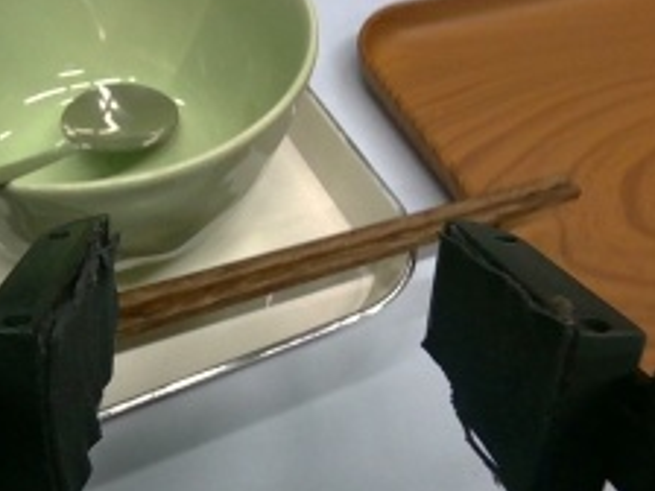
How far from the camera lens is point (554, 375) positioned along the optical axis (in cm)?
7.8

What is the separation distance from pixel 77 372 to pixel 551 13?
282 mm

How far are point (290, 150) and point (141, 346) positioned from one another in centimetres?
9.2

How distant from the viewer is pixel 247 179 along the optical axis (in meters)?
0.16

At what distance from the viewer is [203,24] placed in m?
0.20

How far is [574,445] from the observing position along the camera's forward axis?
0.263ft

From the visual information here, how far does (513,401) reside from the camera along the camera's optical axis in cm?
8.6

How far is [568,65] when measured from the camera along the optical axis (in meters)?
0.28

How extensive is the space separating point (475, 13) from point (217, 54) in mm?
133

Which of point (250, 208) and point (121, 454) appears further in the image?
point (250, 208)

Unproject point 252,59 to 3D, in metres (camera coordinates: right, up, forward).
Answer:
(-0.023, 0.057, 0.195)

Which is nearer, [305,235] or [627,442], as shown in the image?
[627,442]

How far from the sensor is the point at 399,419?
176mm

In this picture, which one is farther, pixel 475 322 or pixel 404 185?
pixel 404 185

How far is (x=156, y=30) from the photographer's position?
0.21m

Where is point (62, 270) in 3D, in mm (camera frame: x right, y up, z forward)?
(-35, -3, 79)

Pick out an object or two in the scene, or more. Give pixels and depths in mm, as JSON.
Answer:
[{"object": "shallow white tray", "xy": [285, 208], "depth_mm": 211}, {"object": "green bowl", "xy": [80, 56], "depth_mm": 207}]

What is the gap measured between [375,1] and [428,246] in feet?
0.46
